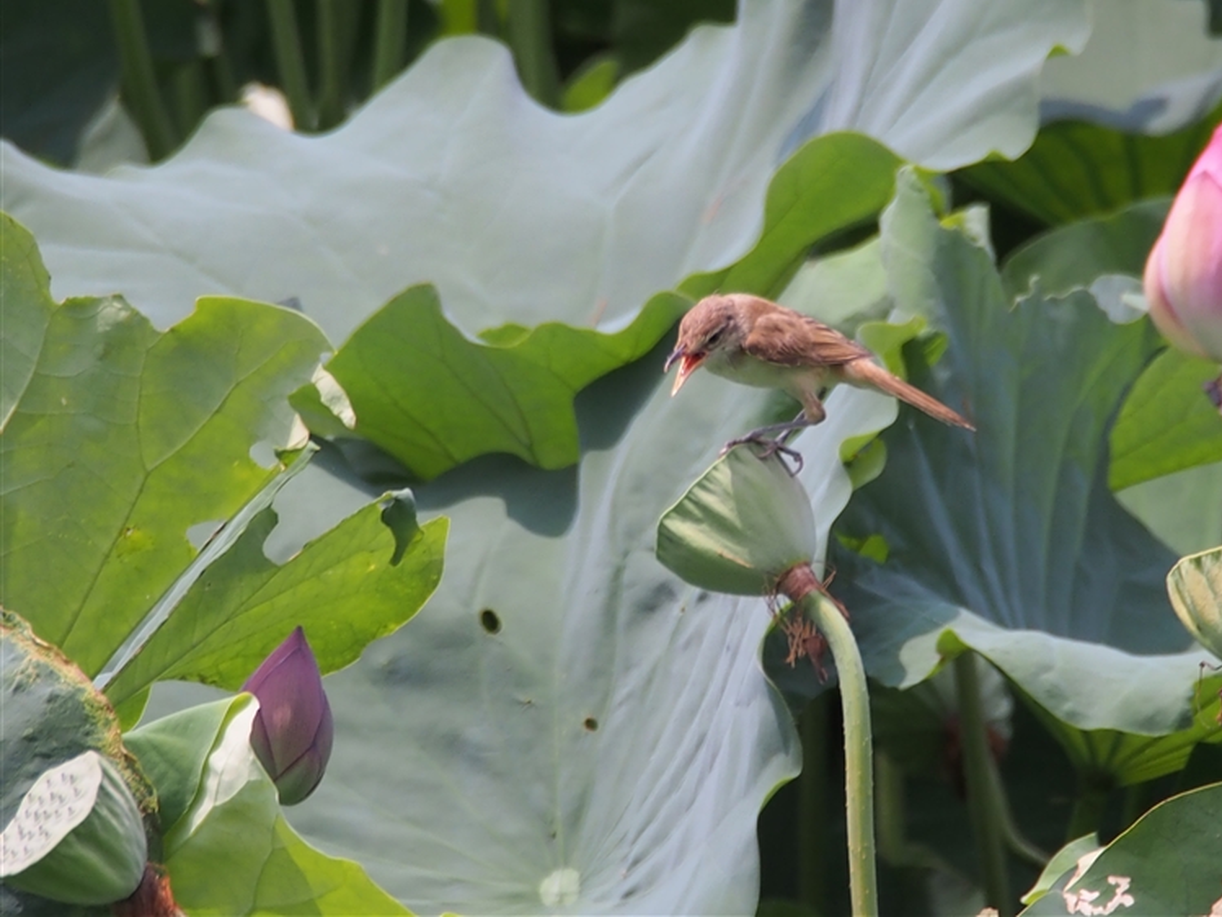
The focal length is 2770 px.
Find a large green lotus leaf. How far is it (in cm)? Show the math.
Position in the image: (1040, 516)
Opposite edges: (883, 222), (1191, 746)
Span in the image = √((1191 − 883)² + (746 − 222)²) = 608 px
Actual span ≈ 35.9 cm
Depth = focal length × actual span / span in the image = 2770 × 35.9 / 608 = 163.6 cm
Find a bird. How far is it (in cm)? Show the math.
Position in the image: (783, 361)
Opposite edges: (682, 332), (973, 426)
Span in the image = √((973 − 682)² + (426 − 332)²) = 306 px
Actual span ≈ 15.6 cm
Depth = focal length × actual span / span in the image = 2770 × 15.6 / 306 = 141.2 cm
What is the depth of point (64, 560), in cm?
143.0
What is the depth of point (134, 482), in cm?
143.8
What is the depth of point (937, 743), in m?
1.807
